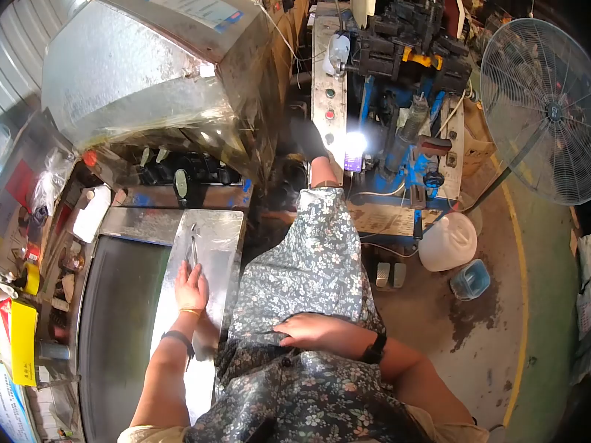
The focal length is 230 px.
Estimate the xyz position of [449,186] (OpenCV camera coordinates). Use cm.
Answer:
(64.3, -14.1, 78.0)

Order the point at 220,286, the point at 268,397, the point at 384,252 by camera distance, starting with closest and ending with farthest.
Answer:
the point at 268,397, the point at 220,286, the point at 384,252

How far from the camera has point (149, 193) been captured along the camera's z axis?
86.3cm

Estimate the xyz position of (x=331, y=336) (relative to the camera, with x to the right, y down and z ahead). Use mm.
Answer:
(71, 219, 393)

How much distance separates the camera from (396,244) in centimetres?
136.1

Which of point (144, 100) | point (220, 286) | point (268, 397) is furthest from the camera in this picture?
point (220, 286)

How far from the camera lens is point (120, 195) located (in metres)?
0.815

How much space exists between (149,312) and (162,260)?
0.591 feet

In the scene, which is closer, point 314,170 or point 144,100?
point 144,100

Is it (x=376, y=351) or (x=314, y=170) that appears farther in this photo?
(x=314, y=170)

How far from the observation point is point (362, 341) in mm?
374

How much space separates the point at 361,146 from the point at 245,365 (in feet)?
2.717

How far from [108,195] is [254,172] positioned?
26.98 inches

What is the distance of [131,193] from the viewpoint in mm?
866

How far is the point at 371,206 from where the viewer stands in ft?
3.069

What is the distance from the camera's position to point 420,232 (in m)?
0.533

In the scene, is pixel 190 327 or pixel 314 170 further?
pixel 314 170

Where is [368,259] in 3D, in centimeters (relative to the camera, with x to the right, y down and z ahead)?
(45.1, 23.5, 135.2)

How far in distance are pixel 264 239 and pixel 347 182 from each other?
0.467m

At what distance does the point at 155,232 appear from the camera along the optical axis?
2.238ft

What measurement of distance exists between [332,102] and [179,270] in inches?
30.72

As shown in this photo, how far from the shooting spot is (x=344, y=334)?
388 millimetres

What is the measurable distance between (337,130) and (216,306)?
71.4cm
